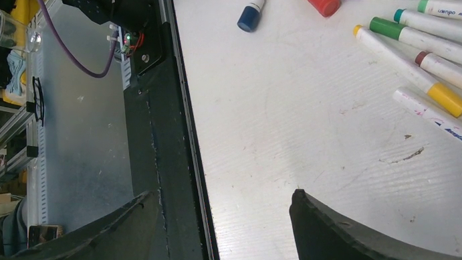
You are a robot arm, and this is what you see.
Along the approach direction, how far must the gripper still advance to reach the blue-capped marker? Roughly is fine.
~269 millimeters.

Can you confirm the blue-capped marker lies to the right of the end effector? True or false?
True.

